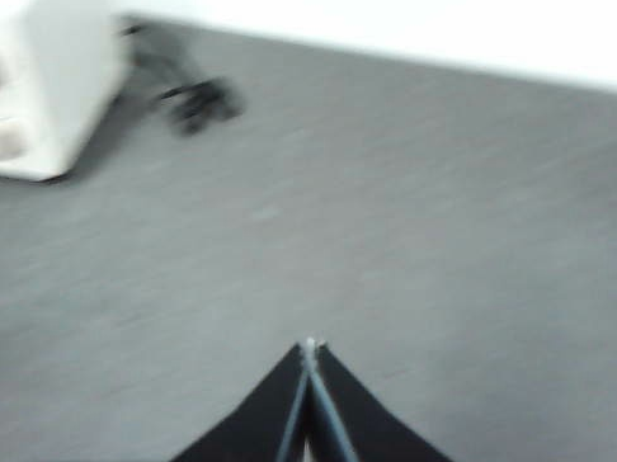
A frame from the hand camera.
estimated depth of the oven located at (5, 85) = 19.0 in
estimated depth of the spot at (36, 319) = 20.0 in
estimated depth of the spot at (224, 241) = 23.2 in
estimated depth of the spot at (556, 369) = 20.6 in
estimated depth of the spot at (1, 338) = 19.3 in
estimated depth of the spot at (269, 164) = 26.7 in
